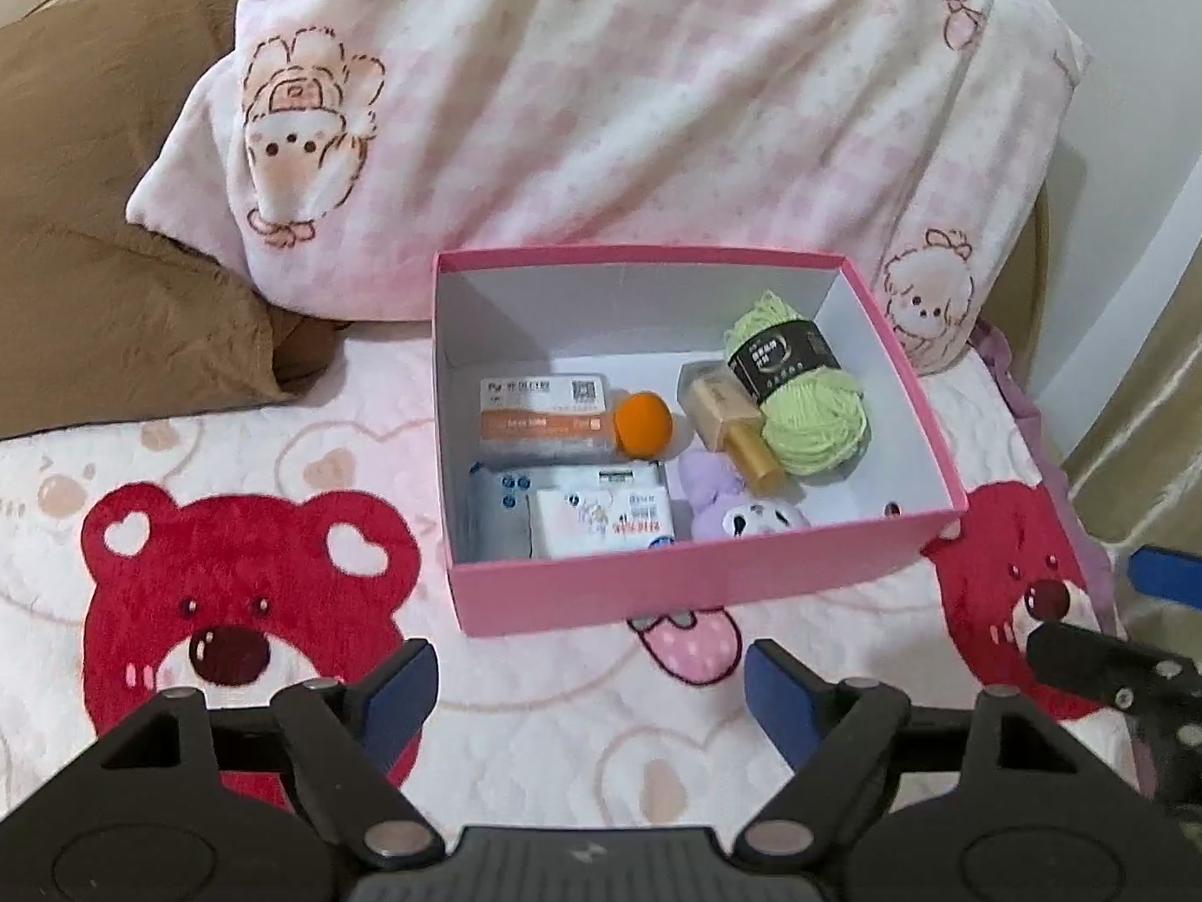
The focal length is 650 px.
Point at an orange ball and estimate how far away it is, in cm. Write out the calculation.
Position in the image: (643, 426)
Edge pixels: (640, 393), (648, 459)
Apparent span = √((648 - 640)² + (459 - 393)²) = 66 px
Actual span ≈ 4.2 cm
Distance = focal length · actual span / apparent span = 650 · 4.2 / 66 = 41.4 cm
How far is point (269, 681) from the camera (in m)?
0.329
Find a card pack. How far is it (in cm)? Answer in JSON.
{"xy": [544, 418], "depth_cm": 40.0}
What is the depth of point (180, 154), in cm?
30.0
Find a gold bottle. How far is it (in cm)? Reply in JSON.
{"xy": [729, 422], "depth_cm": 39.8}
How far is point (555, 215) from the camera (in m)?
0.387
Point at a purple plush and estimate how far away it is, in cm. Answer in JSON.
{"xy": [738, 512], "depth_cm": 38.1}
